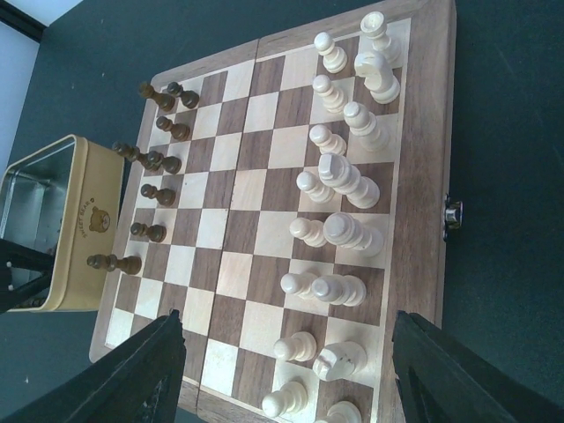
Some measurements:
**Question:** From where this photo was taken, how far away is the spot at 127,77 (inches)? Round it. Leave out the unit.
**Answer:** 17

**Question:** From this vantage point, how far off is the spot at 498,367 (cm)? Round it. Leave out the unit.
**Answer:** 17

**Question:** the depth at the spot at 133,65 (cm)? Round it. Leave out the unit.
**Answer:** 44

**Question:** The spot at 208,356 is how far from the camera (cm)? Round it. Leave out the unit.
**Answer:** 24

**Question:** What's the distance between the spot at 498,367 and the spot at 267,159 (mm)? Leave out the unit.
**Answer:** 181

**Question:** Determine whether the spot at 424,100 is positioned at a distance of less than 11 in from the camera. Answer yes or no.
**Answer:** yes

